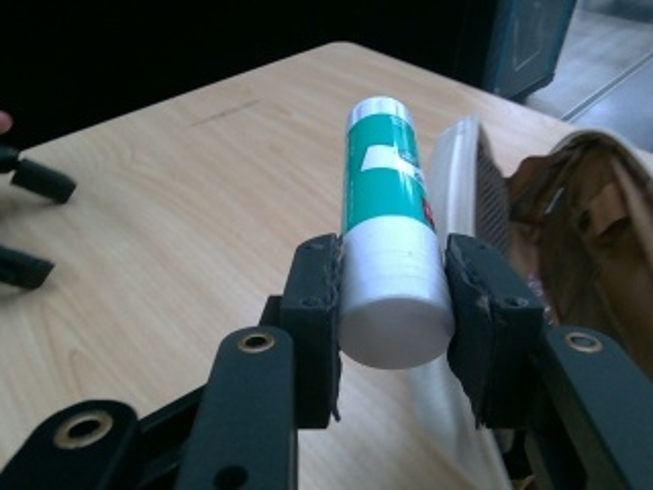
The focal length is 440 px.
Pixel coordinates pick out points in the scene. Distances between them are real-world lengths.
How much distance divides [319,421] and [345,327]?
0.060ft

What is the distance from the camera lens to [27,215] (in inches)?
14.57

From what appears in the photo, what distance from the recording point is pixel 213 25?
1075mm

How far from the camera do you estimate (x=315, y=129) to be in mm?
449

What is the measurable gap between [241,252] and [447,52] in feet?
4.098

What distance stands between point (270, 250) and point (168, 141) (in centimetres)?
19.5

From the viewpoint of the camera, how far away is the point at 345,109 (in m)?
0.478

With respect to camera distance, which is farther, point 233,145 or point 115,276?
point 233,145

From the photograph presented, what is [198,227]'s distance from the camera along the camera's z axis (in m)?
0.347

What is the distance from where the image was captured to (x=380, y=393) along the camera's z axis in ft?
0.788

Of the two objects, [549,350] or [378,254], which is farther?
[378,254]

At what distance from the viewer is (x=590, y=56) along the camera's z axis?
2225 mm

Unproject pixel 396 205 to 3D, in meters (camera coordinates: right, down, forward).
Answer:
(0.018, -0.010, 0.109)

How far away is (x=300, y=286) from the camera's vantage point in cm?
7.9

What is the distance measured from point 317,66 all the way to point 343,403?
453 millimetres

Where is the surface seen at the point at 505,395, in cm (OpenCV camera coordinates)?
(3.1, 2.6, 7.5)

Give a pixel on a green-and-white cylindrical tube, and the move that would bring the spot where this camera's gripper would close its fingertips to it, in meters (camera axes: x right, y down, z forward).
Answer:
(388, 217), offset (-0.002, -0.015, -0.009)

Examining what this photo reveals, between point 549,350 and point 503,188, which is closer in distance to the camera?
point 549,350
